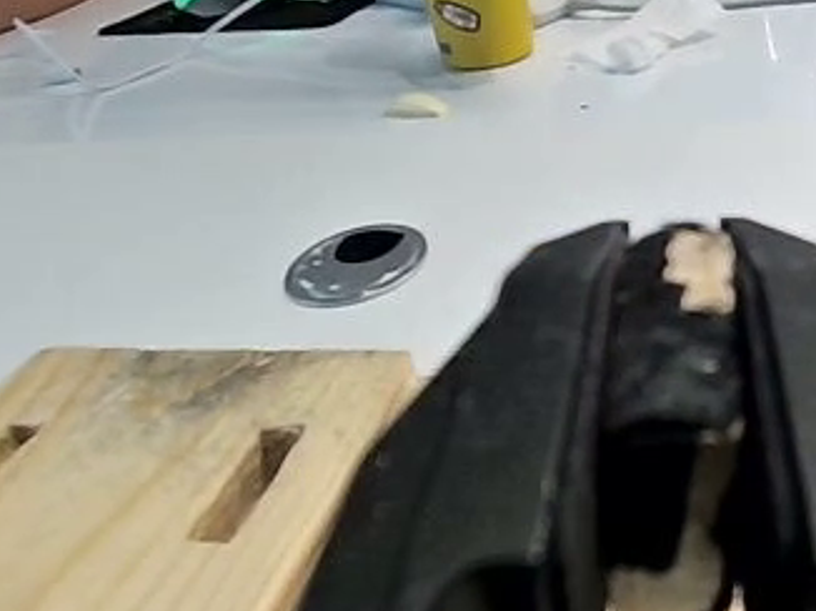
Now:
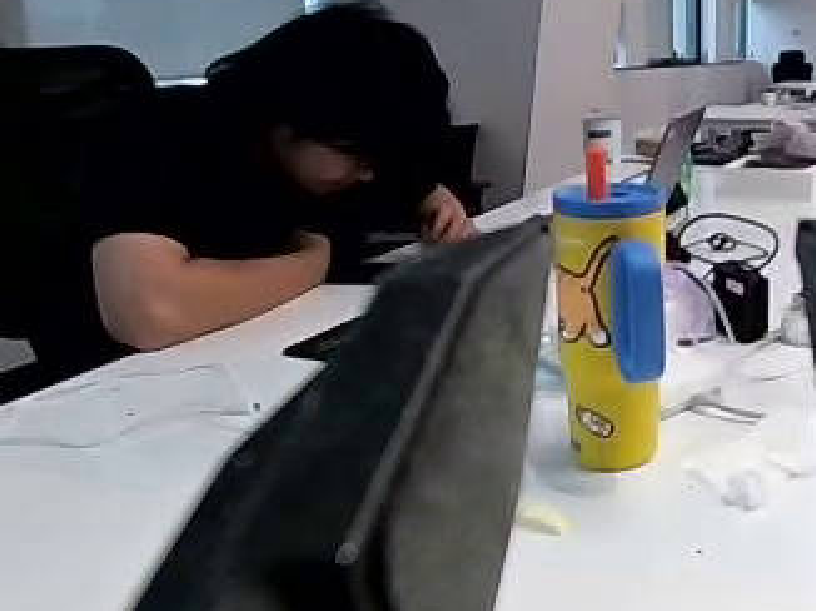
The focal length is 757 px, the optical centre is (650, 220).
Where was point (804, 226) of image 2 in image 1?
moved
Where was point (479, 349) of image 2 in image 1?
on the gripper
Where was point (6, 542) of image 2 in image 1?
out of view
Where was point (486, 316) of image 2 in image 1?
on the gripper
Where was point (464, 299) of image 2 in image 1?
on the gripper
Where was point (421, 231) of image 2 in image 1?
out of view
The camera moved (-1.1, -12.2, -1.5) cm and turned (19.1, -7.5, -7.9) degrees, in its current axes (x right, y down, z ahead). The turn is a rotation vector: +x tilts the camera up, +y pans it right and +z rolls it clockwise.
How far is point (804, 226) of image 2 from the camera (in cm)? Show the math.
Same point in image 1: it moved, so can't triangulate
Depth ≈ 9.1 cm
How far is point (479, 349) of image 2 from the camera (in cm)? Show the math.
Same point in image 1: it moves with the camera, so can't triangulate
Depth ≈ 7.3 cm
